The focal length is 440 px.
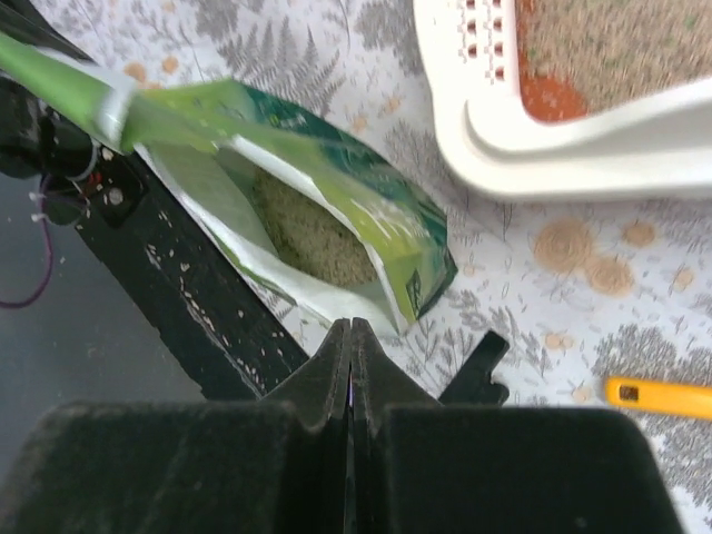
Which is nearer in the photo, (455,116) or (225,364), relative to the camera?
(455,116)

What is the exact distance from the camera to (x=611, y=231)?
0.346m

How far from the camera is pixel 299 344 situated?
1.423ft

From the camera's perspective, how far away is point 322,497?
0.198ft

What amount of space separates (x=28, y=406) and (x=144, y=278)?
0.260m

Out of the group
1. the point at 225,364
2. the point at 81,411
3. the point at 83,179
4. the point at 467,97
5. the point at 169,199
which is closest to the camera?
the point at 81,411

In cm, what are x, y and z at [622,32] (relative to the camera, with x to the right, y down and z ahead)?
(20.0, -18.0, 32.5)

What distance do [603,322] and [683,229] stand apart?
0.298 feet

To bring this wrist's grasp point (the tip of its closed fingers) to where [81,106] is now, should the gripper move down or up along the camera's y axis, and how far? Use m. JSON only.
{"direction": "up", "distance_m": 0.071}

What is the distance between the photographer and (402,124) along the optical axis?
1.325ft

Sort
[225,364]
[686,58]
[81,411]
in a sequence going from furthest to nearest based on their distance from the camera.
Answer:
[225,364] > [686,58] > [81,411]

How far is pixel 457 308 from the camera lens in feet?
1.263

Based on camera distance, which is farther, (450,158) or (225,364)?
(225,364)

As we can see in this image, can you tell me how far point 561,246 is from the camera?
0.358m

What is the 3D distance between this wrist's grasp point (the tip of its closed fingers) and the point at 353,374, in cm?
5.4

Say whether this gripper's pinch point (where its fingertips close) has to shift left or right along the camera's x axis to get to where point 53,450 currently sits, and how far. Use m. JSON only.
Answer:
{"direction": "left", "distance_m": 0.021}

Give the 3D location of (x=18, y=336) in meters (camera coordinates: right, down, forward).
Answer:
(-0.451, 0.086, 0.576)

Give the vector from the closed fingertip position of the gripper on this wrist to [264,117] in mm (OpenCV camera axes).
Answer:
(-56, -115, 122)

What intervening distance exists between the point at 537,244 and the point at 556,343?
8.3 cm

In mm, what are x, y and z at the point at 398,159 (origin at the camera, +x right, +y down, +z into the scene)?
(39, -104, 404)

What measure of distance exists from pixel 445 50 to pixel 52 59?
22.2cm

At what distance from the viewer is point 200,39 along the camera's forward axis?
18.96 inches

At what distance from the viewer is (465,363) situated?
0.378m

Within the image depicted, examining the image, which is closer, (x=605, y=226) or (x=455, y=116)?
(x=455, y=116)

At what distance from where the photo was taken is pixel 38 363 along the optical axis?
22.15 inches

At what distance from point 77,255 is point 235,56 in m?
0.313

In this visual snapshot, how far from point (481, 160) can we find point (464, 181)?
0.053 feet
